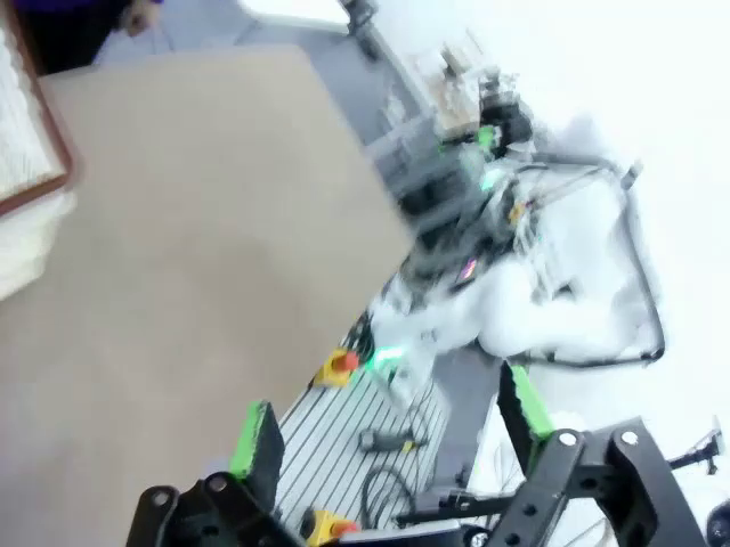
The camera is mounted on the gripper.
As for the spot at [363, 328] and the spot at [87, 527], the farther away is the spot at [363, 328].
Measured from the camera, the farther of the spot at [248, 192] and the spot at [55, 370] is the spot at [248, 192].
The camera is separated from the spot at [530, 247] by 107.1 in.
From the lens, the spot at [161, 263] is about 19.4 in away.
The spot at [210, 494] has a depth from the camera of 3.7 in.
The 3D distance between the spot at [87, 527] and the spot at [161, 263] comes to 13.4 in.
